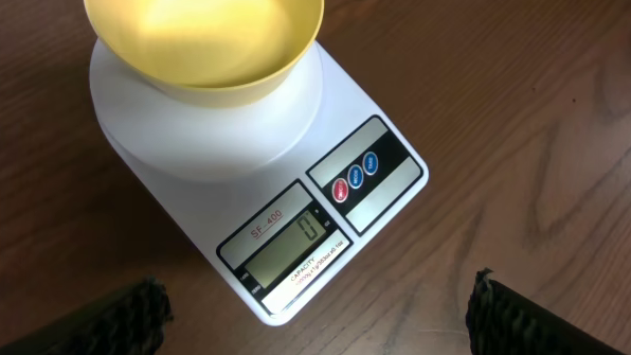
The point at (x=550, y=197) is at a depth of twenty-seven centimetres.
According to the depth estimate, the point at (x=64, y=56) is twenty-four centimetres from the camera.
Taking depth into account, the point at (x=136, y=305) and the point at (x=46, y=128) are twenty centimetres apart.
